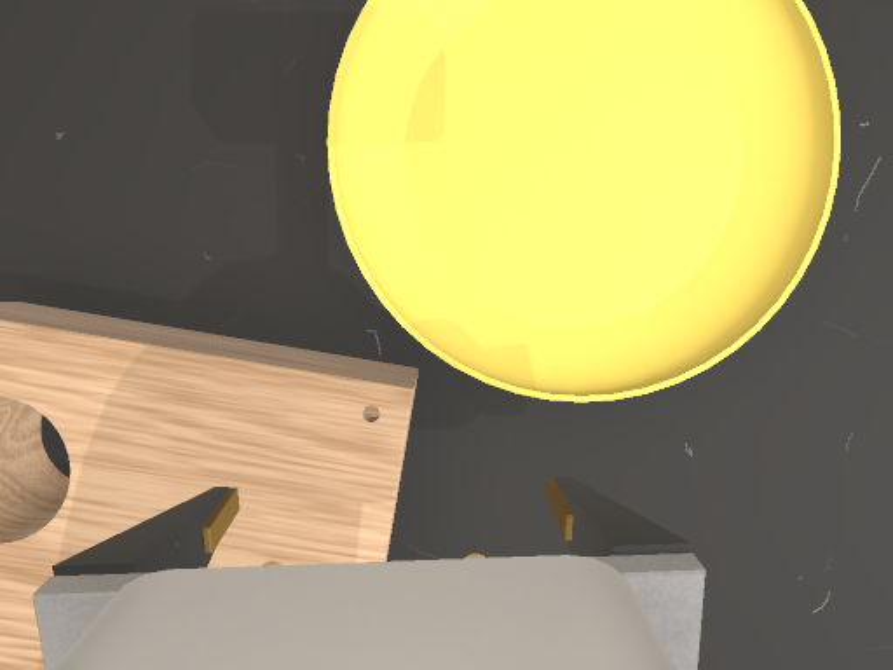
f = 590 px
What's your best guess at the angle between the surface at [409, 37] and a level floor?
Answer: 26°
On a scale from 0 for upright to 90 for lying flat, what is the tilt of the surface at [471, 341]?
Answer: 59°
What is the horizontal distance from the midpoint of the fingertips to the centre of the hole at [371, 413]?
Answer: 1.9 cm
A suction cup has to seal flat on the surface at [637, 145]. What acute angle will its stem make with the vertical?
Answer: 0°
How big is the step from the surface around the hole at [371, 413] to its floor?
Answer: 0.7 cm
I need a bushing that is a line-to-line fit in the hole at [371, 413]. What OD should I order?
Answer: 0.5 cm
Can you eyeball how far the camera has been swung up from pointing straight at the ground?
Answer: 3°
